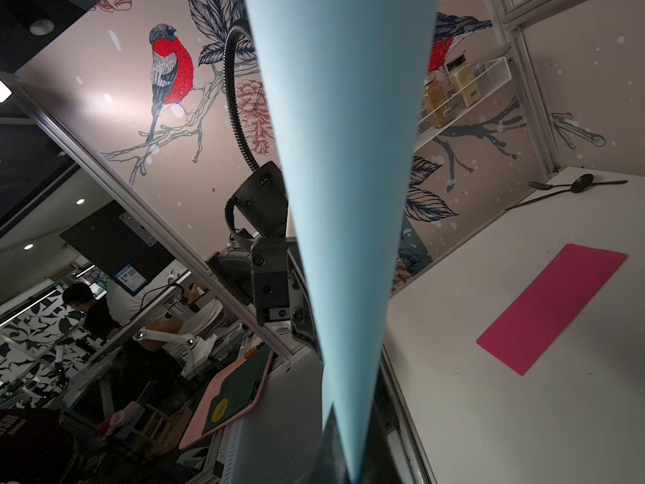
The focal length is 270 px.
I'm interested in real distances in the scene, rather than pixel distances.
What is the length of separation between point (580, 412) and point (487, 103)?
0.713 meters

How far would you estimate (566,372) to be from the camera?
1.293 ft

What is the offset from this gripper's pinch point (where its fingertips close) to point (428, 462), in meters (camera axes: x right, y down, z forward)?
(0.164, 0.292, 0.347)

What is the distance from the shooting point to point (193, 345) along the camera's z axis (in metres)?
1.394

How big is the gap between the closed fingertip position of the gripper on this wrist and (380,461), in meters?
0.032

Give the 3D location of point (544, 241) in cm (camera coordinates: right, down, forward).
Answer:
(52.7, -0.1, 59.4)

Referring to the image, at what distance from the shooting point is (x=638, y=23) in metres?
0.449

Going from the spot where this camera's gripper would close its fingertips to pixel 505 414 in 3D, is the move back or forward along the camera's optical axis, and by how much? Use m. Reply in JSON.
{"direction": "forward", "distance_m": 0.318}

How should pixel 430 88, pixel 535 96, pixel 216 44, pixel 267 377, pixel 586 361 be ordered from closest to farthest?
pixel 586 361, pixel 430 88, pixel 216 44, pixel 535 96, pixel 267 377

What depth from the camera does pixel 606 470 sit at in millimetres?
303

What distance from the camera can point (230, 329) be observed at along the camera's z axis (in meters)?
1.437

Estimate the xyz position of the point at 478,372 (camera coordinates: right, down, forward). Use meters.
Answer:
(0.295, 0.228, 0.486)

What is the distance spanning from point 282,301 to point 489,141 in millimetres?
835

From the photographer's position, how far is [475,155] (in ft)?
2.538

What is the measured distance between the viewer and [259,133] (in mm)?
718

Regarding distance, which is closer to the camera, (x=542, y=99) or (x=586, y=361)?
(x=586, y=361)

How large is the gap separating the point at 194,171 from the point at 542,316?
842 mm

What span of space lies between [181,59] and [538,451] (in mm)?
961

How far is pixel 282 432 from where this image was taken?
695 mm

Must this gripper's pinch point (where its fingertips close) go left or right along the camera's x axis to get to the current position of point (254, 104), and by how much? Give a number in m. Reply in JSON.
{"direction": "left", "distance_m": 0.181}

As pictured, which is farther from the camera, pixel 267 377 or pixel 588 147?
pixel 267 377

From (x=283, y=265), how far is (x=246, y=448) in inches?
29.58

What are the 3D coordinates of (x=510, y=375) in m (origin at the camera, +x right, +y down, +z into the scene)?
(0.329, 0.217, 0.445)

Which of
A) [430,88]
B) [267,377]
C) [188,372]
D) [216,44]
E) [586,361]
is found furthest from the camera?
[188,372]

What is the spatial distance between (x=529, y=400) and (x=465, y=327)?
17.8 cm

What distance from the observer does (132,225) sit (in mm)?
868
